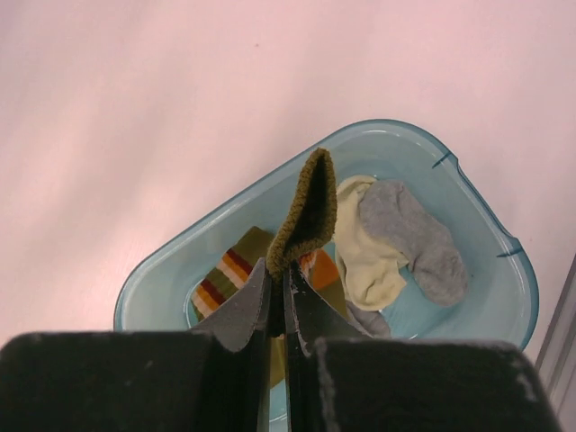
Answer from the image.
Q: Please report the distance between the lens and the spot at pixel <517, 175>. In mm, please.
A: 389 millimetres
Q: farther from camera: the spot at pixel <551, 100> or the spot at pixel <164, 47>?
A: the spot at pixel <164, 47>
Q: Checking: how far is the spot at pixel <541, 334> from my camera right now (mm)?
A: 375 millimetres
Q: Which has the lower depth value, the spot at pixel <194, 211> or the spot at pixel <442, 213>?
A: the spot at pixel <442, 213>
